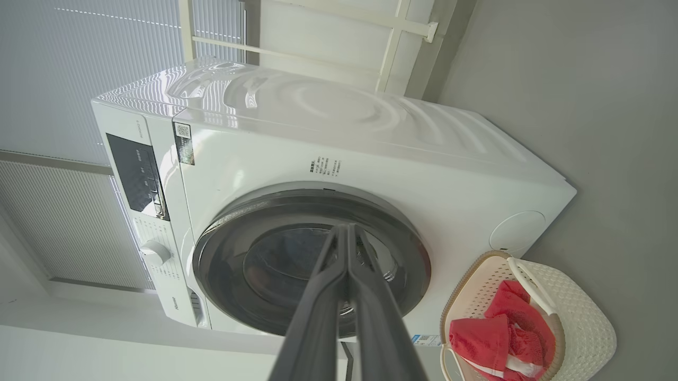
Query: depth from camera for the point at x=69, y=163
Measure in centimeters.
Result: Somewhere near 127.5 cm.
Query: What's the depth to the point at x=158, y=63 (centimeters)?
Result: Around 107.7 cm.
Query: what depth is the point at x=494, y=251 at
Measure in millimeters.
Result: It's 483 mm away.
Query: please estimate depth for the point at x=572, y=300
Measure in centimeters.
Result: It's roughly 40.7 cm from the lens.
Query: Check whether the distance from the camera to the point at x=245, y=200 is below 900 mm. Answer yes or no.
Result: yes
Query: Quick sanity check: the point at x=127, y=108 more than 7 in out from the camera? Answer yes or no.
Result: yes
